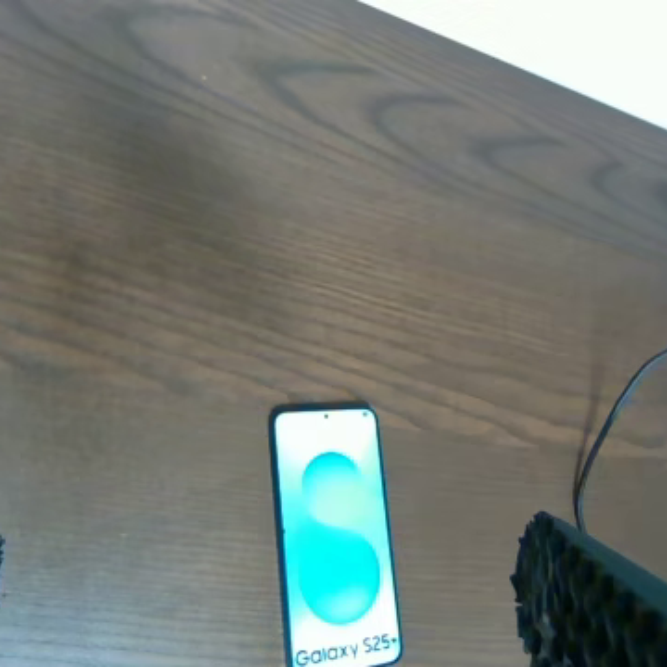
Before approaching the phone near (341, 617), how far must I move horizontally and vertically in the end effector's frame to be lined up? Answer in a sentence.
Move 48 mm right and 239 mm down.

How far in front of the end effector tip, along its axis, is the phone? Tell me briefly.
178 mm in the pointing direction.

